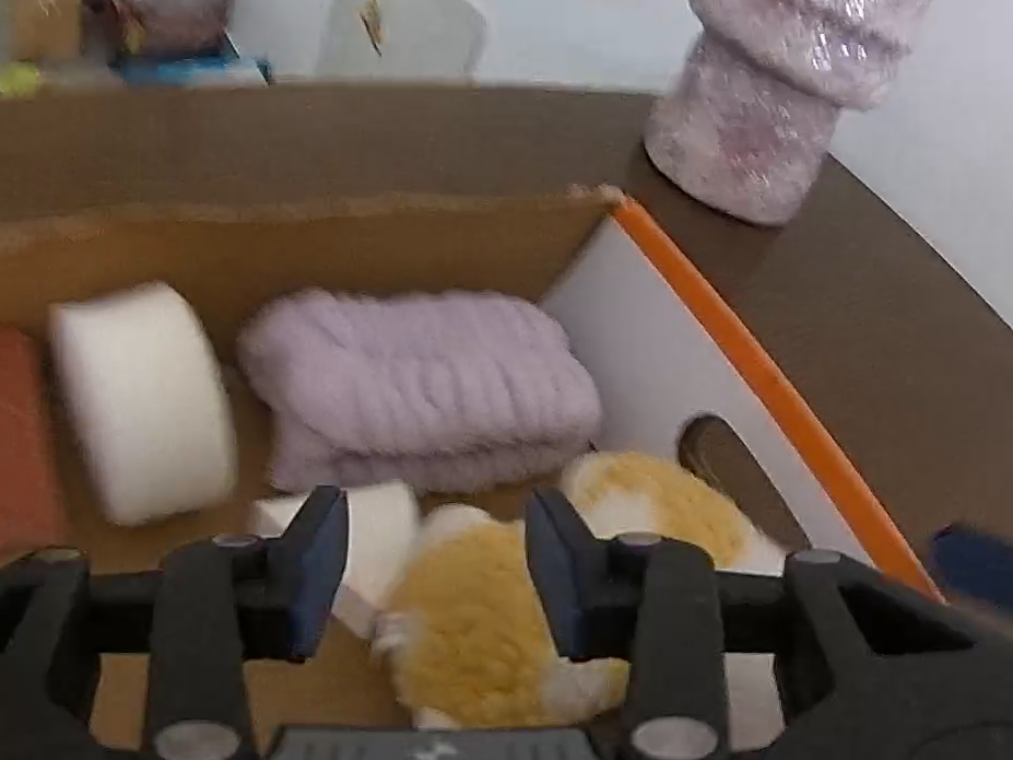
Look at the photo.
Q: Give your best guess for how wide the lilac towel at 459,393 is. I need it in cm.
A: 5.8 centimetres.
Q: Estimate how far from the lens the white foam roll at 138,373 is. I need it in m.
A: 0.180 metres.
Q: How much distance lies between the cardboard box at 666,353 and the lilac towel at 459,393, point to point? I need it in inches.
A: 3.0 inches.
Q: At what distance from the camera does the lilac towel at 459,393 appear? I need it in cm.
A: 22.9 centimetres.
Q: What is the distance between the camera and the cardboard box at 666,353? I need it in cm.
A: 26.0 centimetres.
